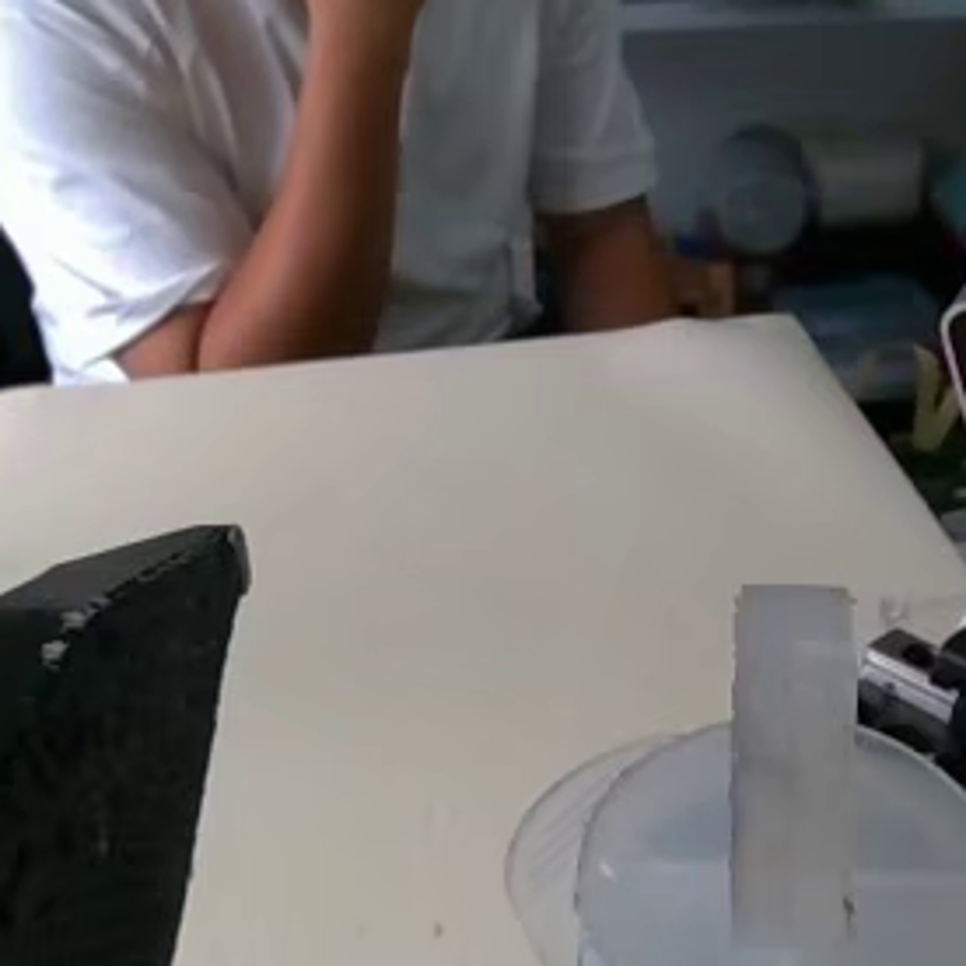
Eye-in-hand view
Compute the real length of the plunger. 1.1 inches
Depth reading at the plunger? 4.3 inches
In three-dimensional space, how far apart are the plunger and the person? 30.7 inches
